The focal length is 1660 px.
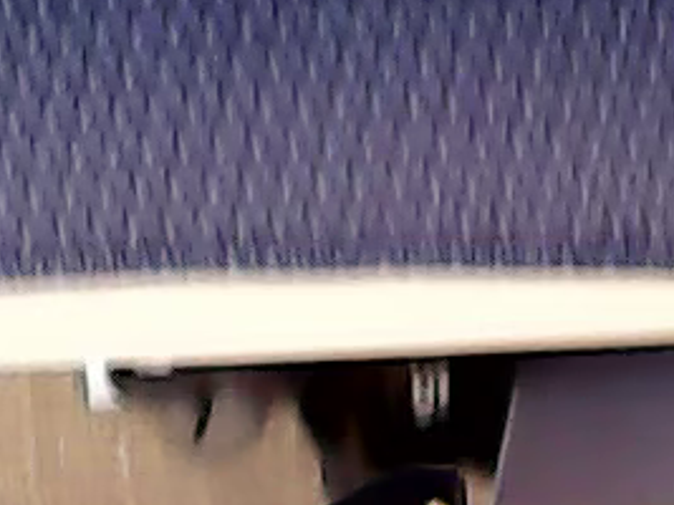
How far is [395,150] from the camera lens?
33.6cm

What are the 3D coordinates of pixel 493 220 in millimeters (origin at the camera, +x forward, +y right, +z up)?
(336, 32, 6)

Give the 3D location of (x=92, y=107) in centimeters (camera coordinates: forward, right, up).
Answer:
(34.1, -5.0, 2.9)

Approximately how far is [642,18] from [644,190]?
0.035 meters

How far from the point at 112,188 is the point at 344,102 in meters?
0.051

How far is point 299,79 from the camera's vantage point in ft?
1.100

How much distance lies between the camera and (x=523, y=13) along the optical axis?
32.8 cm

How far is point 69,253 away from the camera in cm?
34.7

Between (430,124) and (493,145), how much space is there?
0.013 m

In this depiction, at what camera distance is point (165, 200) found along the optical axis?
0.343 metres

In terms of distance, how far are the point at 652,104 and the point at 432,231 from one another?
51mm

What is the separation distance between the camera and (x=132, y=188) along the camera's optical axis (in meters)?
0.343

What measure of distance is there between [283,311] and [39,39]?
75 mm

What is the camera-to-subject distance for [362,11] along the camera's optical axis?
0.332 m

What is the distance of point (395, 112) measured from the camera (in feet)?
1.097

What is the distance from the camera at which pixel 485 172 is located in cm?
33.5

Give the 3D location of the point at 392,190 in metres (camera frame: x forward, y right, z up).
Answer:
(0.337, 0.011, 0.013)
